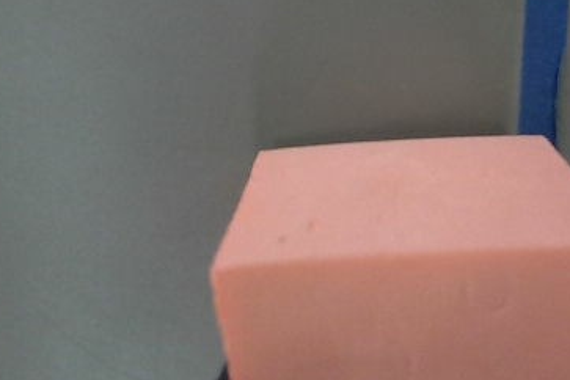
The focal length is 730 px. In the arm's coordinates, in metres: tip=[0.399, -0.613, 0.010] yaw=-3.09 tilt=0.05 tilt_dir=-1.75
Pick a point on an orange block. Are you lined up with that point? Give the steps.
Orange block: at (424, 295)
Spot straight below the gripper: (407, 321)
Gap right in the picture ≈ -0.002 m
Gap up in the picture ≈ 0.029 m
Picture right, in the arm's axes = (cos(yaw), sin(yaw)) = (cos(-3.09), sin(-3.09)) = (-0.999, -0.052)
Picture up, in the arm's axes = (-sin(yaw), cos(yaw)) = (0.052, -0.999)
Move = gap right × picture right + gap up × picture up = -0.002 × (-0.999, -0.052) + 0.029 × (0.052, -0.999) = (0.004, -0.029) m
New position = tip + move = (0.399, -0.613) + (0.004, -0.029) = (0.403, -0.642) m
Distance to move = √(0.004² + (-0.029)²) = 0.029 m
Lined up (within 0.02 m)? 0.029 ≥ 0.02, so no
